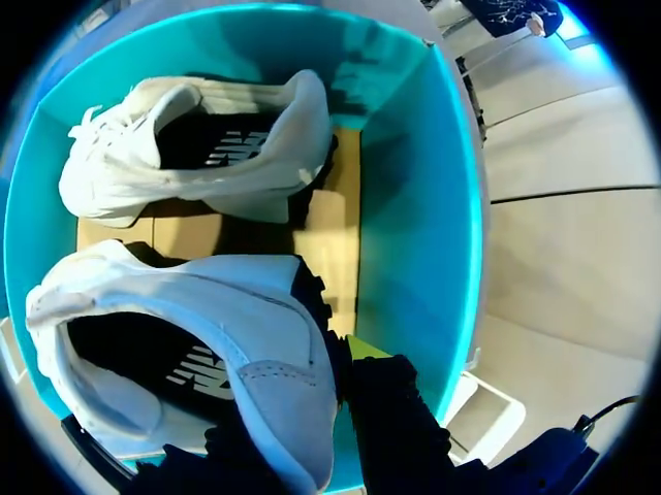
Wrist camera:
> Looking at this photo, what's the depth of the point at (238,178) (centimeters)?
Estimated at 10.3 cm.
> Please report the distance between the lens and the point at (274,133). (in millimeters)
Looks like 86 mm.
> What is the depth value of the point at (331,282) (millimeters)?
I'd estimate 209 mm.
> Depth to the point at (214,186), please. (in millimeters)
Estimated at 104 mm.
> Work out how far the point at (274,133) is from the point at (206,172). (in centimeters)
The distance is about 4.1 cm.
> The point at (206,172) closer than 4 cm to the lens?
No
